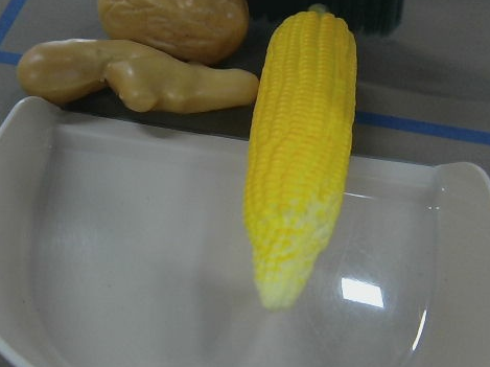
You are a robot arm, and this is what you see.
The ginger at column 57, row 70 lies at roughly 26 cm from the camera.
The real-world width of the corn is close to 4 cm.
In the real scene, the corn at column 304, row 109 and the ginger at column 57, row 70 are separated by 13 cm, point to point.
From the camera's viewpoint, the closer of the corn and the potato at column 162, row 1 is the corn.
